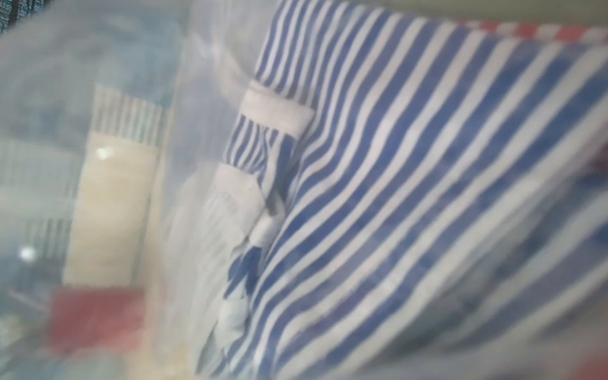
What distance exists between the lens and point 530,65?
7.6 cm

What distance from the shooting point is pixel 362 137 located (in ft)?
0.36

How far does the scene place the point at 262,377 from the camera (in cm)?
14.3

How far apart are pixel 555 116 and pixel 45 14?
60.2 centimetres

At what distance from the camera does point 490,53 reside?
0.271ft

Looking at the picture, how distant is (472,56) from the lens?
8.6 cm

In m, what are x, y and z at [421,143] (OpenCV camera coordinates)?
(0.032, -0.011, 0.093)

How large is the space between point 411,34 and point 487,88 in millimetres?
29

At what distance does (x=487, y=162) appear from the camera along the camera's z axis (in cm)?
8.0

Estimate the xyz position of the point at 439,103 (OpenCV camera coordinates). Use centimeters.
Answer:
(3.5, -2.1, 9.0)

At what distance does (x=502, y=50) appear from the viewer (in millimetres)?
81

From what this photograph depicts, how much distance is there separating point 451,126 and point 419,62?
21 millimetres

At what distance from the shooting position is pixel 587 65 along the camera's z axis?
0.07m

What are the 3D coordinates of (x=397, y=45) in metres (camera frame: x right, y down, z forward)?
(0.027, -0.040, 0.102)

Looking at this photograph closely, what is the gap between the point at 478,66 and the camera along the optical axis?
0.08 meters
